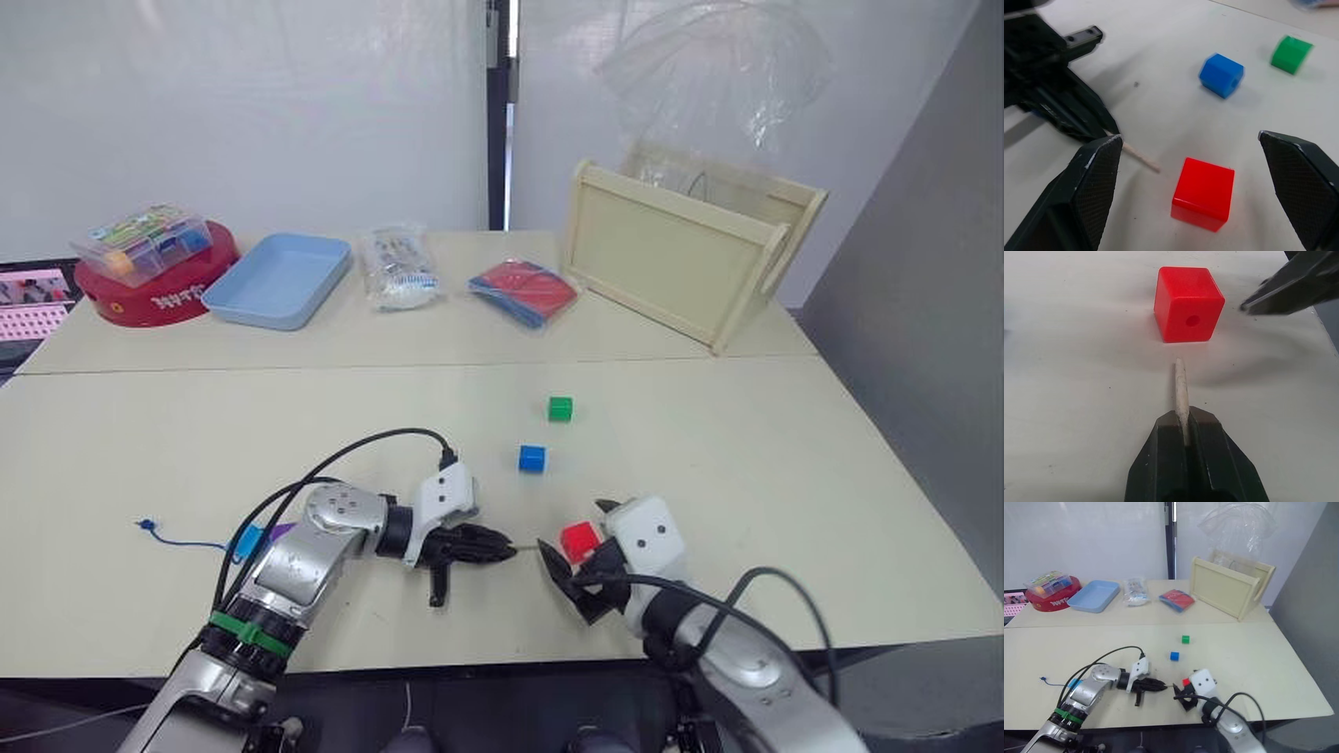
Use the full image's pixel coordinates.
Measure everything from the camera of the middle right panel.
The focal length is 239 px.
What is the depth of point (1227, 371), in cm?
13.3
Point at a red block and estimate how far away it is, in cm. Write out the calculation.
Position in the image: (1187, 304)
Edge pixels: (1189, 267), (1189, 342)
Size in pixels = 342 - 267 = 75 px
True size: about 4.1 cm
Depth = focal length * true size / size in pixels = 239 * 4.1 / 75 = 13.1 cm
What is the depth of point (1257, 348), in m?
0.149
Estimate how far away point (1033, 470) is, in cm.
9.0
